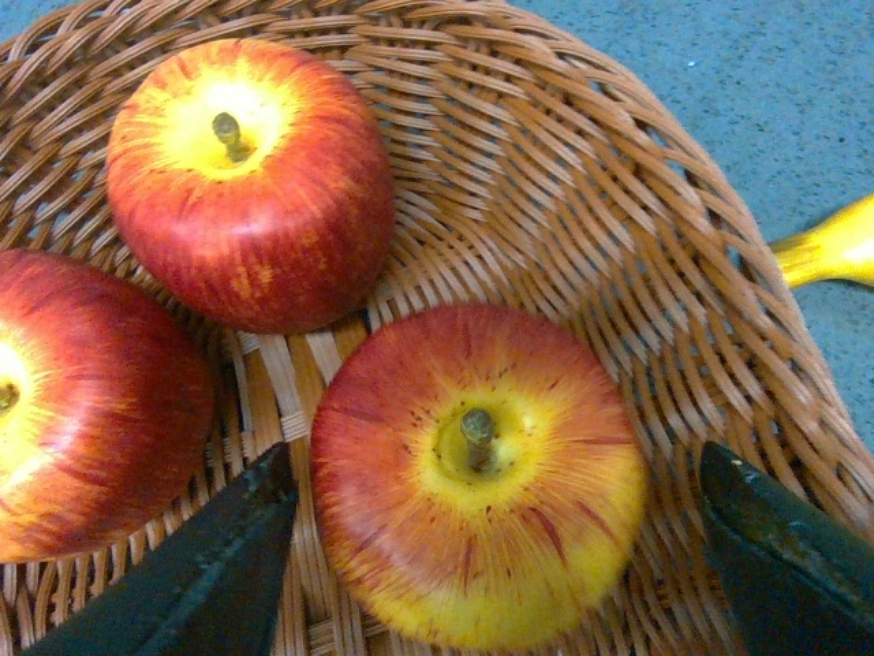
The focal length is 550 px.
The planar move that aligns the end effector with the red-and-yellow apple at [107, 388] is 76 millimeters left and 5 millimeters up.
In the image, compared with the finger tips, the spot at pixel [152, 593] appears lower.
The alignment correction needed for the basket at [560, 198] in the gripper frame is 28 millimeters right and 24 millimeters up.
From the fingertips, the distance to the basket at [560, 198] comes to 91 millimeters.
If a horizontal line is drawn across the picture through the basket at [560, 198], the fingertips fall below it.
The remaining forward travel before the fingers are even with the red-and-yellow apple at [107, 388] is 13 millimeters.
